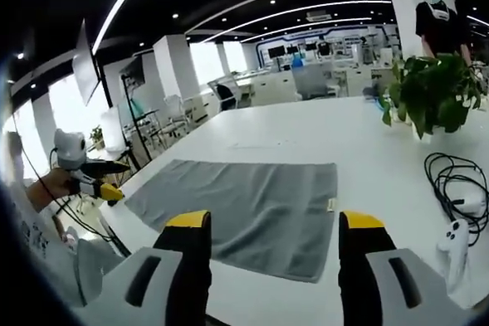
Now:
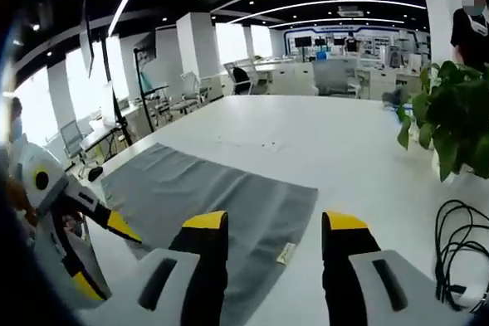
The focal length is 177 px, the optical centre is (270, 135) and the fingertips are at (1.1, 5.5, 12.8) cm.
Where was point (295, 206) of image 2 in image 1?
[324, 176]
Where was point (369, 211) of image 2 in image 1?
[375, 169]
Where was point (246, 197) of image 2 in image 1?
[284, 180]
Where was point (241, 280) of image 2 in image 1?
[307, 230]
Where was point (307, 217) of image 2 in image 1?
[335, 180]
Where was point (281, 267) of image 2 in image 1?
[332, 214]
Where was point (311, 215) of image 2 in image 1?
[337, 178]
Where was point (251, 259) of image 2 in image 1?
[308, 214]
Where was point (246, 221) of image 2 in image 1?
[291, 195]
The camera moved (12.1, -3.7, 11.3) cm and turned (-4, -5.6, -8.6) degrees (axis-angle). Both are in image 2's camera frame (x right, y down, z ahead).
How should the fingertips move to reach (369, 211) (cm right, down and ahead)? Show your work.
Same point in image 1: (375, 169)
Lens distortion: too large to triangulate
Depth by eye ~ 27.5 cm
Right of the camera ~ 19.0 cm
Down from the camera ~ 14.4 cm
From the fingertips = (right, down, depth) - fingertips = (19.0, 14.4, 27.5) - (1.1, 5.5, 12.8) = (17.9, 8.9, 14.7) cm
If I closed now, would that point be between the fingertips? no
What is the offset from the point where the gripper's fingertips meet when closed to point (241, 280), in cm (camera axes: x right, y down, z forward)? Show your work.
Same point in image 1: (307, 230)
Lens distortion: too large to triangulate
Depth by eye ~ 19.3 cm
Right of the camera ~ -4.3 cm
Down from the camera ~ 21.5 cm
From the fingertips = (right, down, depth) - fingertips = (-4.3, 21.5, 19.3) - (1.1, 5.5, 12.8) = (-5.4, 16.0, 6.5) cm
If I closed now, would that point be between the fingertips? no
